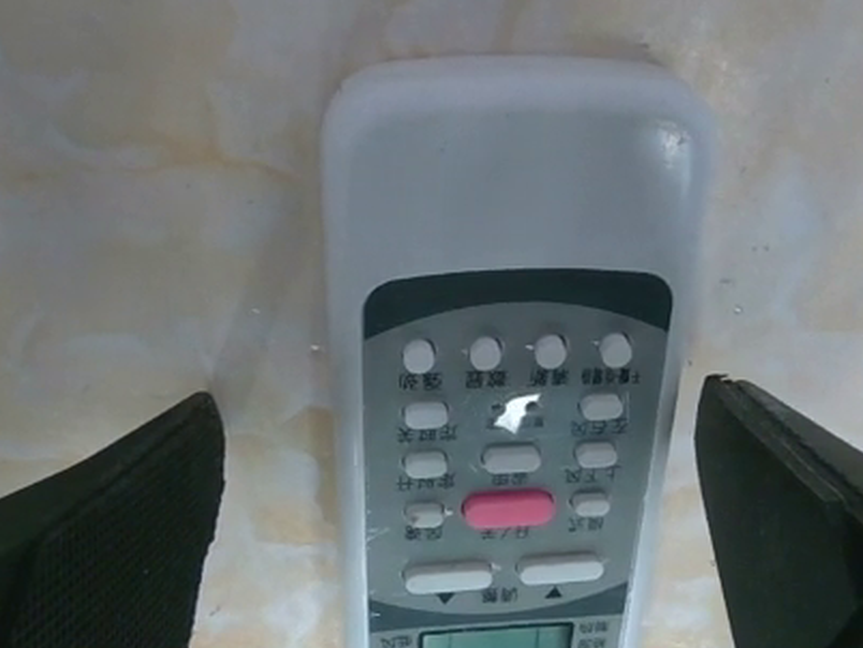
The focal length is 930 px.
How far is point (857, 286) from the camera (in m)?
0.158
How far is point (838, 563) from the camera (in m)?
0.102
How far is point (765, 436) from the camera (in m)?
0.128
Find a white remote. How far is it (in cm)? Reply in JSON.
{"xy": [516, 166], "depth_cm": 12.4}
